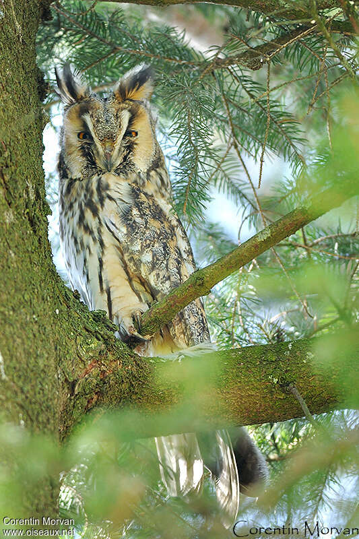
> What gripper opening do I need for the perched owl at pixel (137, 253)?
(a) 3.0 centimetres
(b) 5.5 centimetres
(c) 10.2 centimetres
(c) 10.2 centimetres
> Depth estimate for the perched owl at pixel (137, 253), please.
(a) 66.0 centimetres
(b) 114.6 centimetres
(a) 66.0 centimetres
